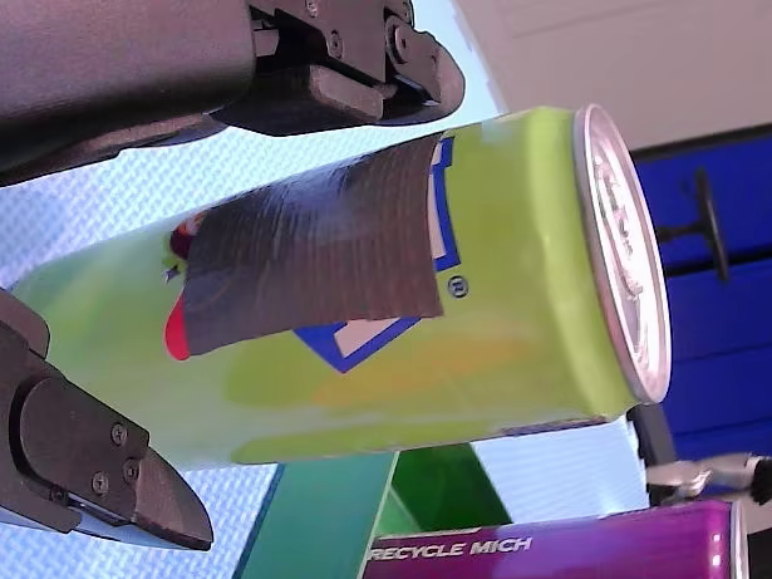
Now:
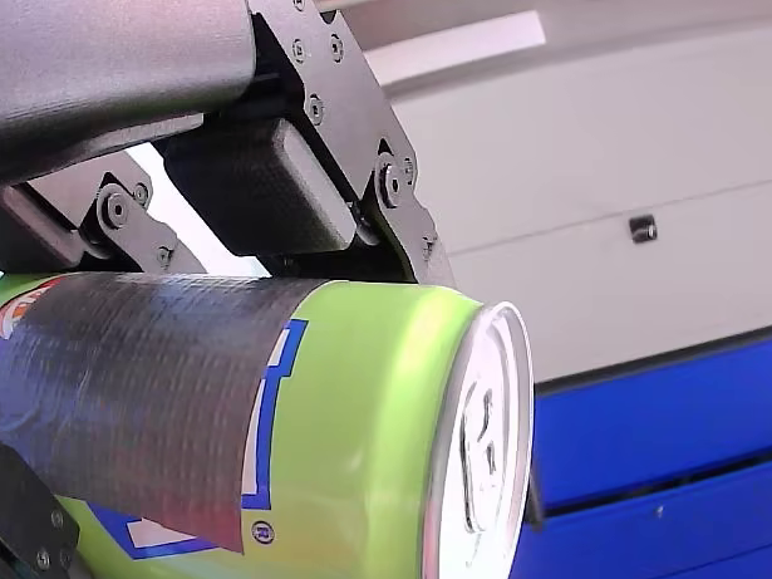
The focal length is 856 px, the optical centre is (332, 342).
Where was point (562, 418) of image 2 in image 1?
[738, 168]
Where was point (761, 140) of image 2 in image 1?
out of view
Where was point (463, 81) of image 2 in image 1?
out of view
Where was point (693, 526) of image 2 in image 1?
out of view
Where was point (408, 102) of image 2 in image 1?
out of view
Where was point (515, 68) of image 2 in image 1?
out of view
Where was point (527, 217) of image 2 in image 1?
out of view
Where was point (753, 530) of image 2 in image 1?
out of view
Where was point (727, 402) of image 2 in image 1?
out of view
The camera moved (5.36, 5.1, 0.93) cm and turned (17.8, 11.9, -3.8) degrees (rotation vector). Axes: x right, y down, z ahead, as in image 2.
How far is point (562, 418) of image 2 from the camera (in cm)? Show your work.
In image 1: (738, 168)
Lens distortion: too large to triangulate
Depth by eye ≈ 255.9 cm
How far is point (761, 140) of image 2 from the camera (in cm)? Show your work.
In image 1: out of view, so can't triangulate
Depth by eye ≈ 211.3 cm
